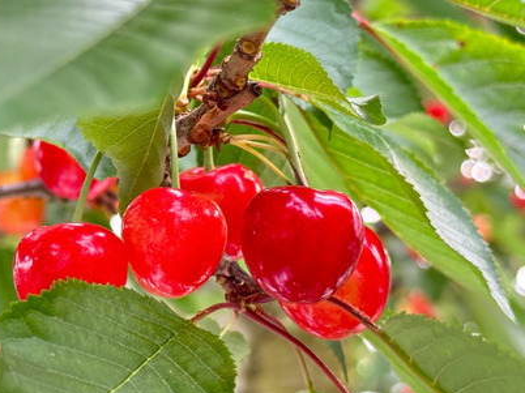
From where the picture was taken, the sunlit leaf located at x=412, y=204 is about 25 cm away.
